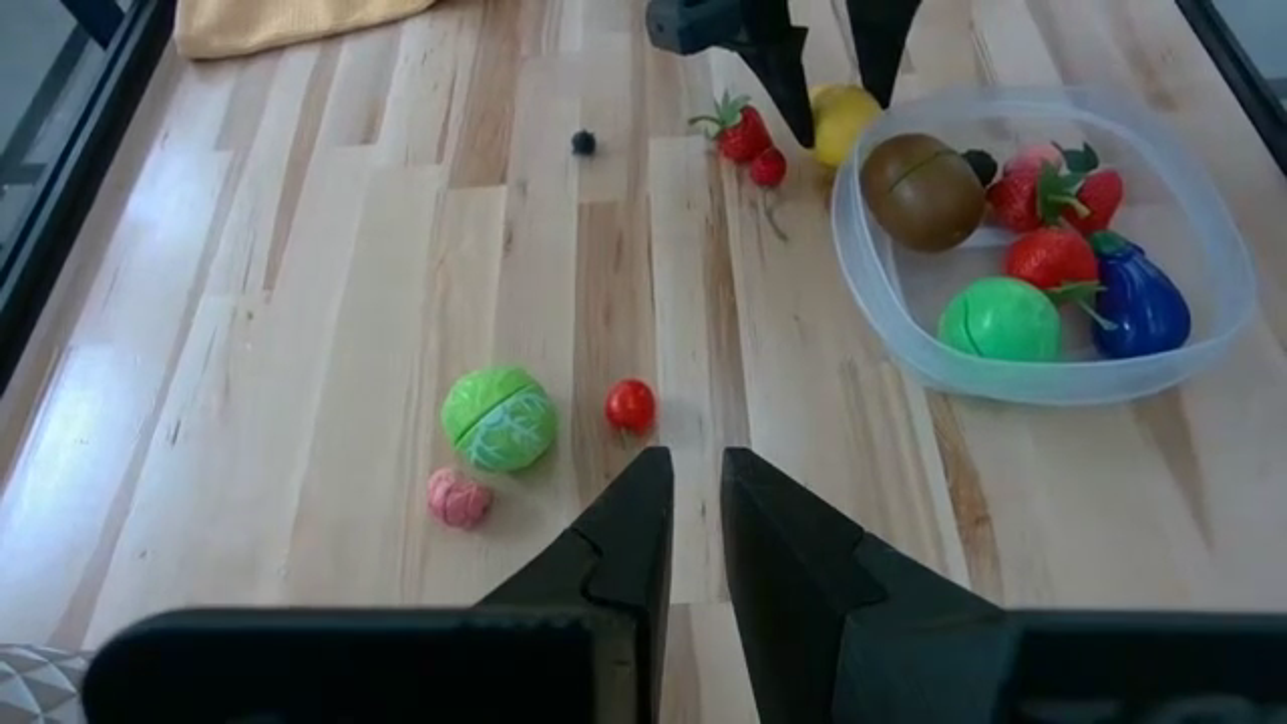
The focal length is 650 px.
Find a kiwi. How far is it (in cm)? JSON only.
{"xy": [922, 190], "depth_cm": 31.4}
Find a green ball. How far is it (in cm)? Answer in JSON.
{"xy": [497, 409], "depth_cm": 28.0}
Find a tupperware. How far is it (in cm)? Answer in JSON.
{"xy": [998, 119], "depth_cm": 38.4}
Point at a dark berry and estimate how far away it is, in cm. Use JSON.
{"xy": [584, 139], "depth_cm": 39.4}
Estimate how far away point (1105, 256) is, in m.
0.31
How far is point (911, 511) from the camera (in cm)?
28.5
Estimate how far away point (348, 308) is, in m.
0.36
